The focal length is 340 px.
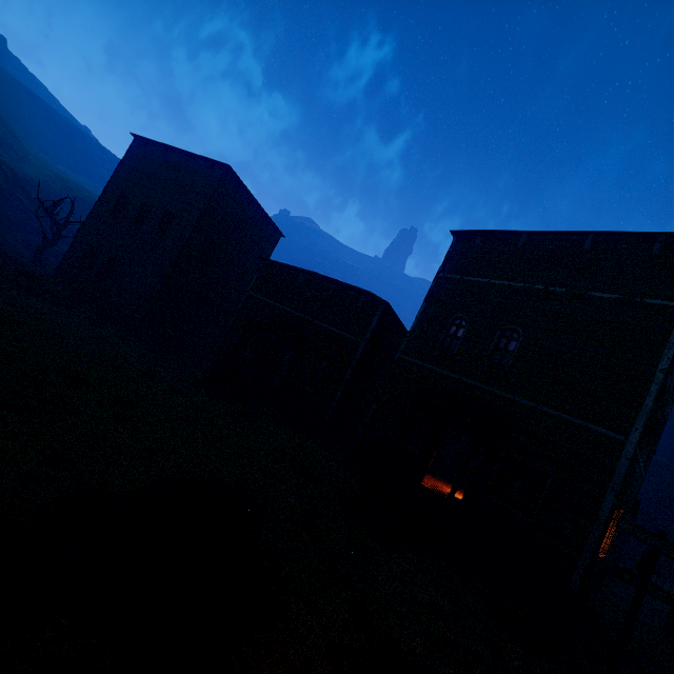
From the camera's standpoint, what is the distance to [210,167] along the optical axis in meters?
20.1

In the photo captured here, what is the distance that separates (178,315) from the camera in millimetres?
21250

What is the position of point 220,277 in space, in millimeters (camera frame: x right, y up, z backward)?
(-8012, 4097, -23203)

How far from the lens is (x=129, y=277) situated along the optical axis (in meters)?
19.9

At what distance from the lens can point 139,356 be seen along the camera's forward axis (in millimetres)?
14289

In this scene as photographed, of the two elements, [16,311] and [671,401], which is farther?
[671,401]

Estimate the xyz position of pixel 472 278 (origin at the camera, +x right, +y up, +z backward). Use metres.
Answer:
(5.52, 2.38, -13.73)

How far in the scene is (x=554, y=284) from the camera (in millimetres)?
11562

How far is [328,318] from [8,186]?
1688 inches

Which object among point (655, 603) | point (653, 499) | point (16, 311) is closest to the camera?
point (16, 311)

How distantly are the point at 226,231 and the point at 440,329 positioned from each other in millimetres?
15486

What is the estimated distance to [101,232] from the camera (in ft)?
69.6

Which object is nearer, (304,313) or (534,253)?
(534,253)

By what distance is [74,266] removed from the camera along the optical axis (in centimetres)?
2111

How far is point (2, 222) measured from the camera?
3188 cm

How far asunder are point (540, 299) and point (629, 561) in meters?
16.6

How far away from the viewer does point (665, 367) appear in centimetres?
889

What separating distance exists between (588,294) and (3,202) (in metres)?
48.0

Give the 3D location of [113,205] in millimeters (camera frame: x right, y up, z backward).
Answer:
(-14257, 8353, -21469)

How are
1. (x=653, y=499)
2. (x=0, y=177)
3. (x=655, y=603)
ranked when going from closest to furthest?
1. (x=655, y=603)
2. (x=653, y=499)
3. (x=0, y=177)

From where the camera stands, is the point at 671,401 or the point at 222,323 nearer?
the point at 671,401

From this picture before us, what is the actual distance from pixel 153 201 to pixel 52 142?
8143 centimetres

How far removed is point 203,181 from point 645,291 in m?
21.3
